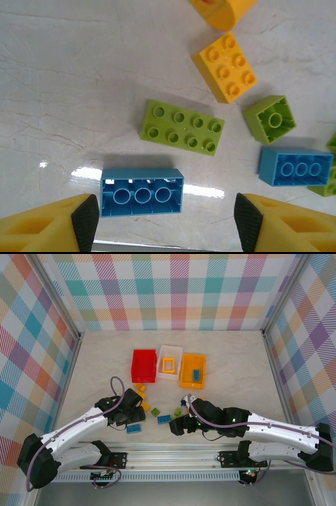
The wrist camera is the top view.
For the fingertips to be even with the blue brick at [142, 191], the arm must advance 6 centimetres.
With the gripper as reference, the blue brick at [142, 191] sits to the left.
